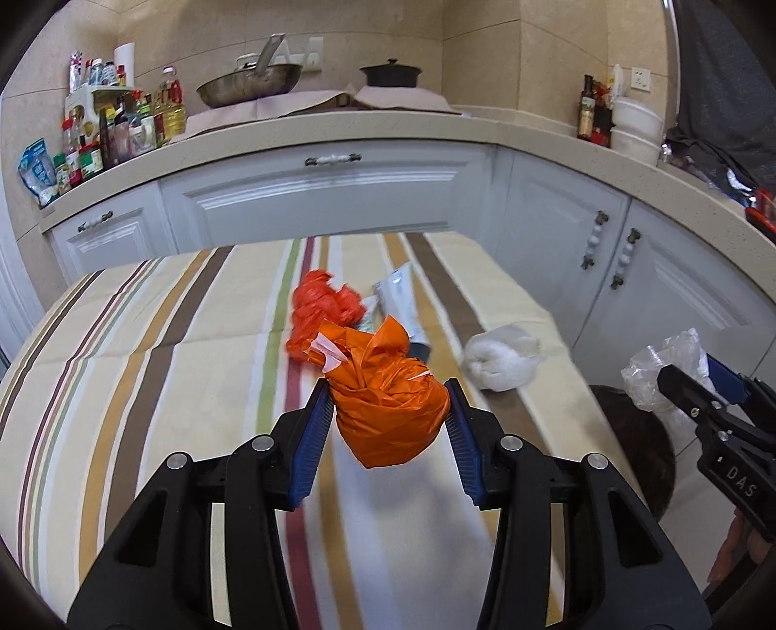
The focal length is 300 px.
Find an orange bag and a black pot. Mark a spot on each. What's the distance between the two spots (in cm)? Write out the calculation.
Orange bag: at (392, 405), depth ≈ 9.8 cm
Black pot: at (389, 75), depth ≈ 66.5 cm
Offset in the image plane ≈ 72.0 cm
Depth offset = 66.5 - 9.8 = 56.7 cm
Straight-line distance = √(offset in the image plane² + depth offset²) = √(72.0² + 56.7²) = 91.6 cm
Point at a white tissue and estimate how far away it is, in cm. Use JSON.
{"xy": [502, 359], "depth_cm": 18.7}
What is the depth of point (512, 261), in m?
0.713
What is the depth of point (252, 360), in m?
0.223
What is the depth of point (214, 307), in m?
0.279
